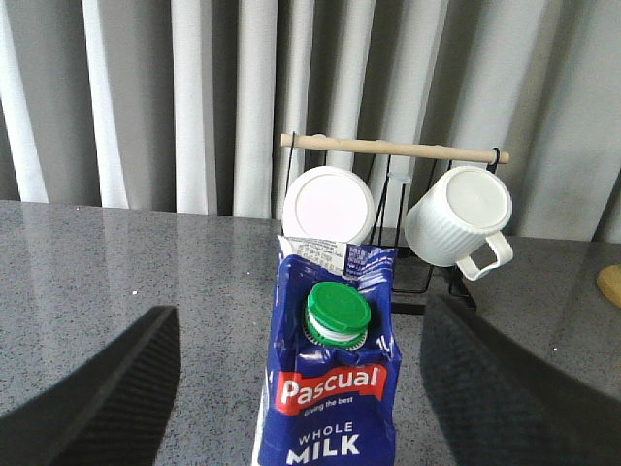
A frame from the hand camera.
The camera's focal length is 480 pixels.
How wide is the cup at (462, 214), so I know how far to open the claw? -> Best guess: 4.3 inches.
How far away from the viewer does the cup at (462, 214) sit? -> The cup at (462, 214) sits about 17.9 inches away.
